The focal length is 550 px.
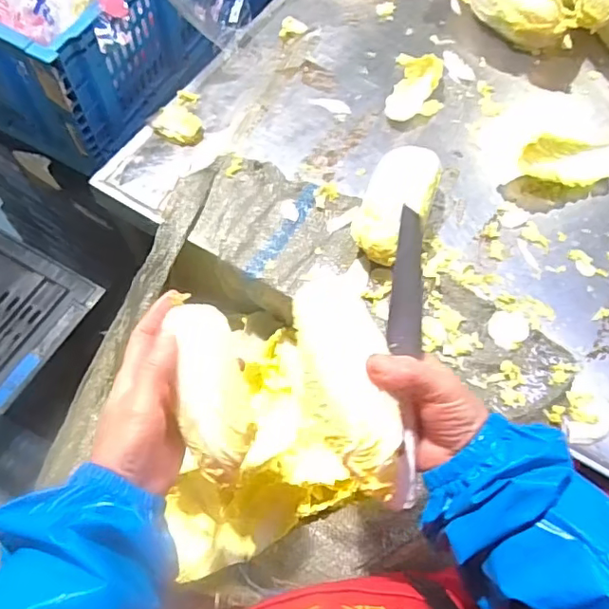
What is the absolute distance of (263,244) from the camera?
62.4cm

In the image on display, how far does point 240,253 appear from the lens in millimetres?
613

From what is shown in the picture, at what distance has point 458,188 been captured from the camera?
2.183 ft

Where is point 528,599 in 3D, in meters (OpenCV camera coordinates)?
(0.129, 0.169, 0.316)

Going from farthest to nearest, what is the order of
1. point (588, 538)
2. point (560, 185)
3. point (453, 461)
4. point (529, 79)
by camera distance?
point (529, 79), point (560, 185), point (453, 461), point (588, 538)

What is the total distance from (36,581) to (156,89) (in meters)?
0.63

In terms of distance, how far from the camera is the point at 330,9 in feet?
2.55

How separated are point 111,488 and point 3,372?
495 mm

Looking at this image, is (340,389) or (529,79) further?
(529,79)

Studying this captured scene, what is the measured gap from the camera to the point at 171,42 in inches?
29.09

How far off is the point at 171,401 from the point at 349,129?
0.45m

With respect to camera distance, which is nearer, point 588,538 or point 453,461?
point 588,538

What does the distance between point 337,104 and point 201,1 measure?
20.9 centimetres

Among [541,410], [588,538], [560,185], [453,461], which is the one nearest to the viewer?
[588,538]

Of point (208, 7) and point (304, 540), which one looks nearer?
point (304, 540)

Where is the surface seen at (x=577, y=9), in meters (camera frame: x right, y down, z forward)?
(0.352, -0.382, 0.711)

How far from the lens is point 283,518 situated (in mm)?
562

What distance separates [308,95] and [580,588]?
1.995 ft

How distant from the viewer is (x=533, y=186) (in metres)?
0.67

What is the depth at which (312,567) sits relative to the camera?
20.83 inches

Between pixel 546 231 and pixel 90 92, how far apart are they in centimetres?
55.3

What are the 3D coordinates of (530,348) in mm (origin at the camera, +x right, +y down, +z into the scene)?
(238, 46, 579)

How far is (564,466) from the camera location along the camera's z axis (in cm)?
33.6
